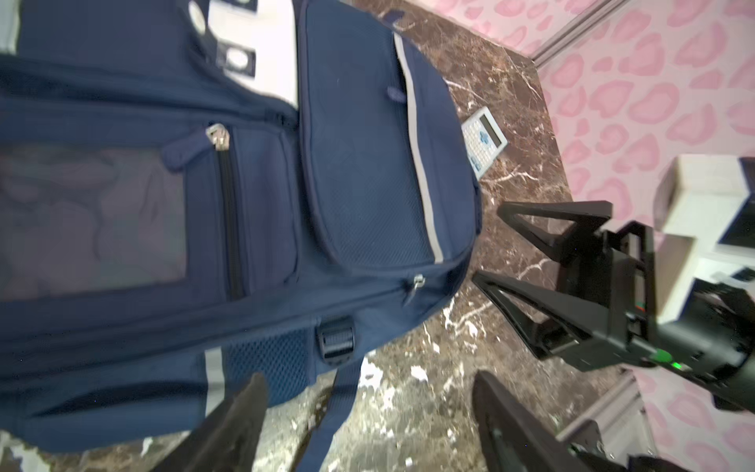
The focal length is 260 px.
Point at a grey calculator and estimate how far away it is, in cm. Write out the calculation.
Pixel: (486, 141)
Endpoints: (468, 119), (493, 161)
Apparent size = √((493 − 468)² + (161 − 119)²) = 49 px
Actual size ≈ 8.2 cm
Distance = focal length × actual size ÷ apparent size = 260 × 8.2 ÷ 49 = 43.5 cm
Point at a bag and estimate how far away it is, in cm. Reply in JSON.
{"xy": [240, 227], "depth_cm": 16.5}
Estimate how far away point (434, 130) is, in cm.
26.4
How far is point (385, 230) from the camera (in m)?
0.20
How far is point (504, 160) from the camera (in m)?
0.51
